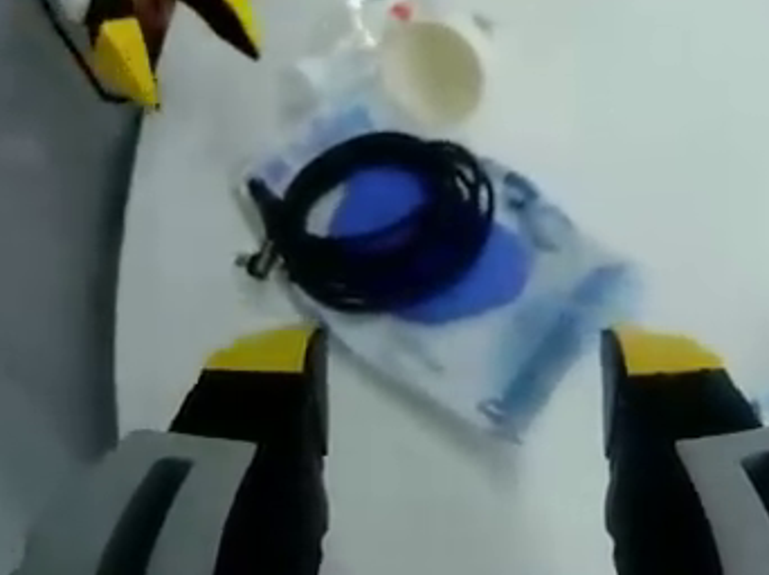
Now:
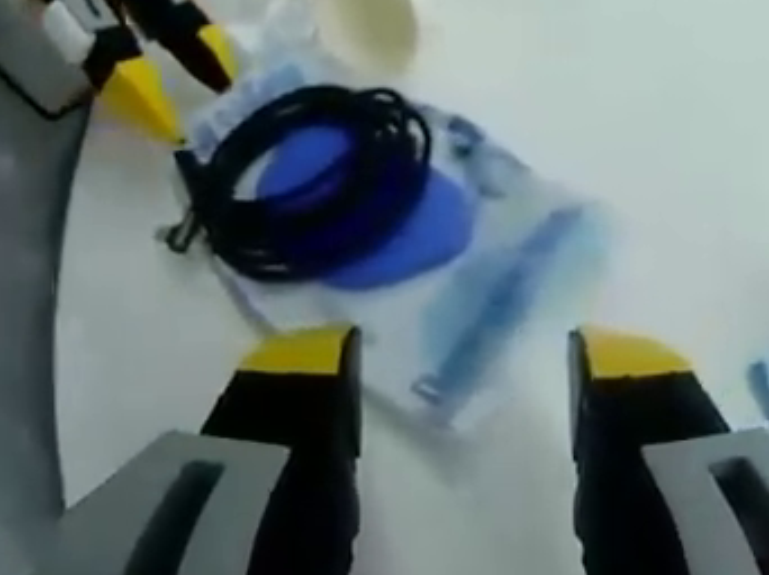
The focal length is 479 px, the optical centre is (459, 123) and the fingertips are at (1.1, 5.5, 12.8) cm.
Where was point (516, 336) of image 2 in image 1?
[567, 369]
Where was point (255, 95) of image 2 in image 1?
[325, 133]
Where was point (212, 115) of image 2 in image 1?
[285, 147]
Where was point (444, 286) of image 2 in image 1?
[505, 325]
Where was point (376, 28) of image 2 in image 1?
[441, 80]
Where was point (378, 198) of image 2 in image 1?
[446, 244]
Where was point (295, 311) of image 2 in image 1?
[373, 339]
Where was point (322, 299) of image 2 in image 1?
[396, 330]
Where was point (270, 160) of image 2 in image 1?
[341, 197]
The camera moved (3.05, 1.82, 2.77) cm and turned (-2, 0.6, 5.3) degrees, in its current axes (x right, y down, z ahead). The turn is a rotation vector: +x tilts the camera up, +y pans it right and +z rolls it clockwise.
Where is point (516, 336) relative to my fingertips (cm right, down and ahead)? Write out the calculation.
In image 1: (567, 369)
Lens distortion: too large to triangulate
Depth by eye ≈ 13.4 cm
Right of the camera ≈ 1.7 cm
Down from the camera ≈ 6.5 cm
Offset = (right, down, depth) - fingertips = (1.7, 6.5, 13.4) - (1.1, 5.5, 12.8) = (0.6, 1.0, 0.6) cm
Is that point where the fingertips would close? maybe
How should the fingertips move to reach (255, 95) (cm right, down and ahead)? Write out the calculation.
In image 1: (325, 133)
Lens distortion: too large to triangulate
Depth by eye ≈ 24.9 cm
Right of the camera ≈ -11.4 cm
Down from the camera ≈ -1.6 cm
Offset = (right, down, depth) - fingertips = (-11.4, -1.6, 24.9) - (1.1, 5.5, 12.8) = (-12.5, -7.1, 12.1) cm
Is that point where the fingertips would close? no
